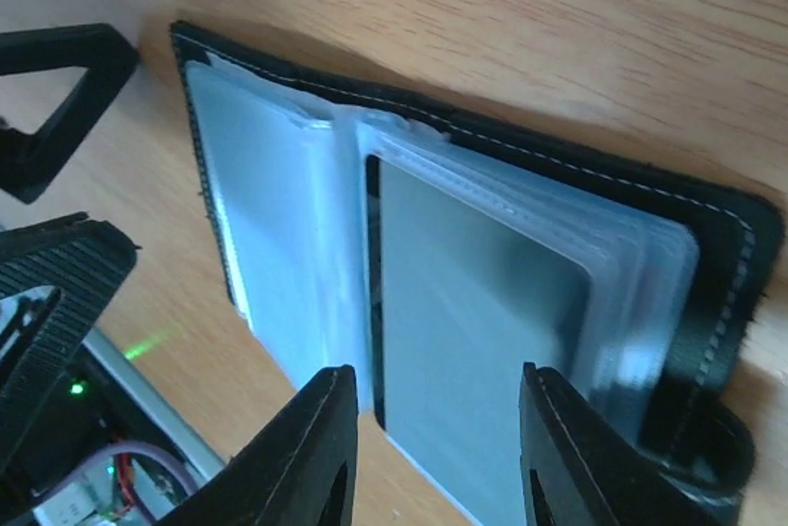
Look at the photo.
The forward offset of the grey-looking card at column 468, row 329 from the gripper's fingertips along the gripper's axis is 1.9cm.
